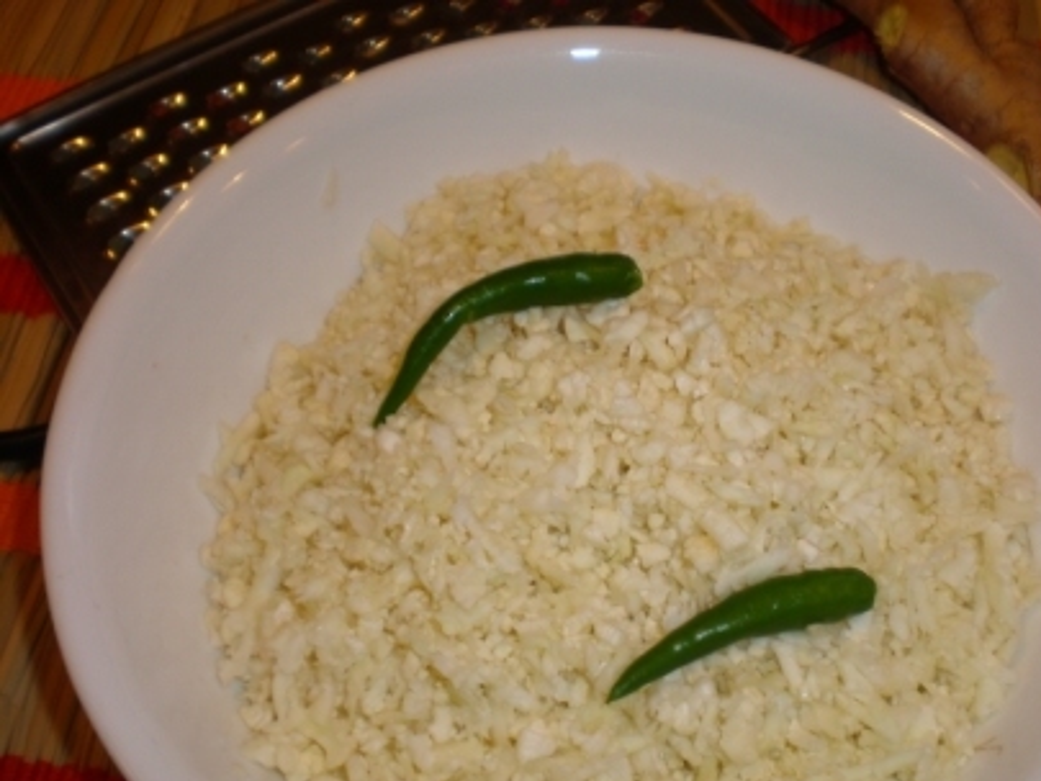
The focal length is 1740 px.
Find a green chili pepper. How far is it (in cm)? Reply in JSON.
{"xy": [754, 620], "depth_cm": 34.3}
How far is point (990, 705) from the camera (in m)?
0.361
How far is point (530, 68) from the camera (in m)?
0.419
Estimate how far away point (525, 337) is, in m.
0.387
